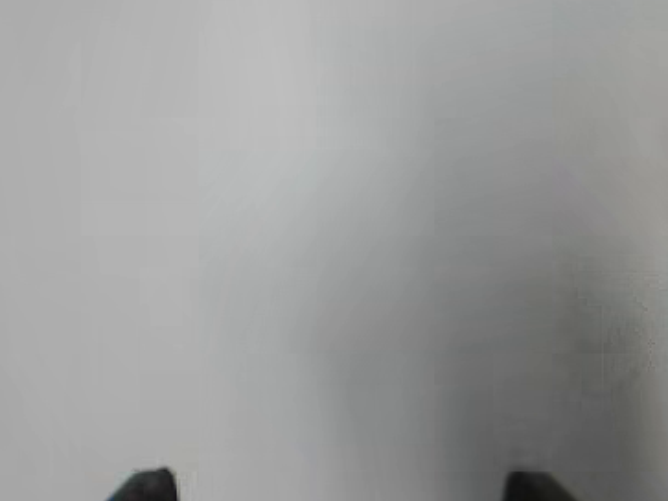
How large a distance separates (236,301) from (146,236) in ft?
0.113

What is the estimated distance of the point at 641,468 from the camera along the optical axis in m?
0.285

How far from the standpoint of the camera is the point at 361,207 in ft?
0.904

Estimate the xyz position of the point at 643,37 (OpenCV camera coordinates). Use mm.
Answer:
(87, -60, 262)

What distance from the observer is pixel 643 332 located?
278 millimetres

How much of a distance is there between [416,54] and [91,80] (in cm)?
9.8

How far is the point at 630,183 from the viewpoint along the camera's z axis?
0.270 metres

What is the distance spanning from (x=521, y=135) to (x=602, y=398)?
0.086 m

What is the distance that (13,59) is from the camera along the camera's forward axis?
275 millimetres

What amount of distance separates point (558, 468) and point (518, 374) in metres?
0.034

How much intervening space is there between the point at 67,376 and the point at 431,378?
0.117m

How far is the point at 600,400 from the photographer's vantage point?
282 millimetres

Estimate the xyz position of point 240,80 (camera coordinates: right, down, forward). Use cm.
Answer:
(-2.8, -5.1, 27.2)

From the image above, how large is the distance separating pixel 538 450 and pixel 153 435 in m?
0.124

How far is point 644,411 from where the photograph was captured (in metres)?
0.282

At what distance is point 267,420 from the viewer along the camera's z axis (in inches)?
11.31

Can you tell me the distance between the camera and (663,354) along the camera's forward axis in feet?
0.915

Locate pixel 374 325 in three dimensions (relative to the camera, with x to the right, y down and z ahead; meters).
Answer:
(0.013, 0.023, 0.281)
